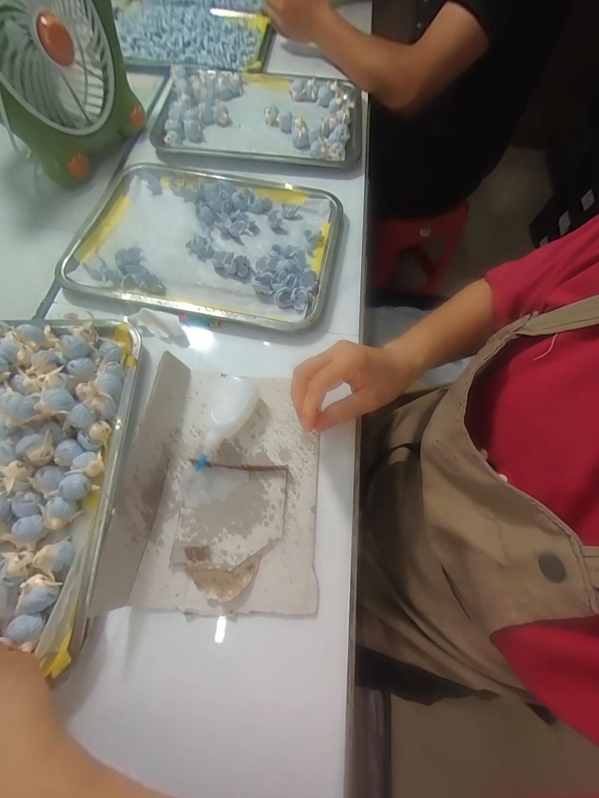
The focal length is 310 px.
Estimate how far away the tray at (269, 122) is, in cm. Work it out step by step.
Edges: (159, 108), (362, 124)
Physical span ≈ 35.4 cm
Span in the image = √((362 − 159)² + (124 − 108)²) = 204 px
Depth = focal length × physical span / span in the image = 310 × 35.4 / 204 = 53.8 cm
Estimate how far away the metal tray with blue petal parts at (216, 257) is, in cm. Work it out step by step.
Edges: (78, 233), (330, 278)
Physical span ≈ 35.7 cm
Span in the image = √((330 − 78)² + (278 − 233)²) = 256 px
Depth = focal length × physical span / span in the image = 310 × 35.7 / 256 = 43.2 cm
